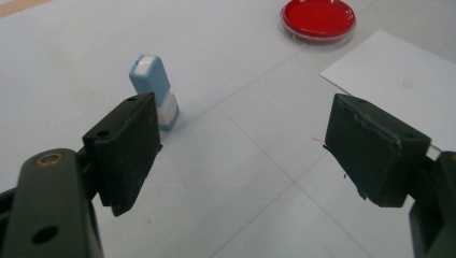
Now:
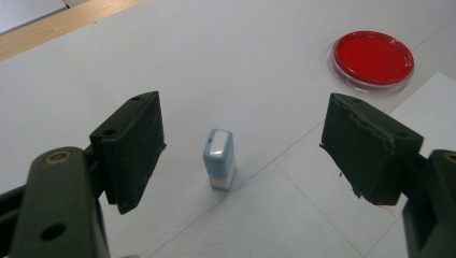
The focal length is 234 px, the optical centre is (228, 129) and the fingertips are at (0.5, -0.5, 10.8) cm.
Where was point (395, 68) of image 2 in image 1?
[339, 22]
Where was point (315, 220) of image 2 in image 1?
[252, 153]
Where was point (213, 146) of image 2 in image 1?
[139, 66]
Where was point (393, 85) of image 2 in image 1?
[338, 37]
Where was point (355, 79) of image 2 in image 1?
[303, 34]
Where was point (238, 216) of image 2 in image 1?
[177, 151]
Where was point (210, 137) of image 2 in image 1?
[137, 59]
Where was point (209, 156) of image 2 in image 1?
[135, 75]
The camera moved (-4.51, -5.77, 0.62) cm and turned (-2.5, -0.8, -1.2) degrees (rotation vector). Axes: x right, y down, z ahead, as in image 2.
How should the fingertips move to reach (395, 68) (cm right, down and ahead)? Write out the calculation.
Same point in image 1: (339, 22)
Lens distortion: small
Corrected for the turn = (339, 22) rotated by (2.5, 0.8, 1.2) degrees = (348, 11)
Shift in y = 11 - 68 = -57 px
Pixels from centre = 11 - 129 = -118 px
Depth = (focal length · move down - pixels from centre · move ahead) / shift = (234 · (-5.77) - (-118) · 0.62) / (-57) = (-1350.18 - (-73.16)) / (-57) = -1277.02 / (-57) = 22.4 cm
Right of the camera = (x - centre x) · depth / focal length = (395 - 228) · 22.4 / 234 = 16.0 cm
Down from the camera = (y - centre y) · depth / focal length = (68 - 129) · 22.4 / 234 = -5.8 cm
Offset = (right, down, depth) - fingertips = (16.0, -5.8, 22.4) - (0.5, -0.5, 10.8) = (15.5, -5.3, 11.6) cm
Would the fingertips close on that exact spot? no
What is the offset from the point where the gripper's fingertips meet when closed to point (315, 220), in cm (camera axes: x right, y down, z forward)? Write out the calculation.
Same point in image 1: (252, 153)
Lens distortion: small
Corrected for the turn = (252, 153) rotated by (2.5, 0.8, 1.2) degrees = (255, 143)
Shift in y = 143 - 220 = -77 px
Pixels from centre = 143 - 129 = 14 px
Depth = (focal length · move down - pixels from centre · move ahead) / shift = (234 · (-5.77) - 14 · 0.62) / (-77) = (-1350.18 - 8.68) / (-77) = -1358.86 / (-77) = 17.6 cm
Right of the camera ≈ 6.7 cm
Down from the camera ≈ 7.0 cm
Offset = (right, down, depth) - fingertips = (6.7, 7.0, 17.6) - (0.5, -0.5, 10.8) = (6.2, 7.5, 6.8) cm
Would the fingertips close on that exact spot? no
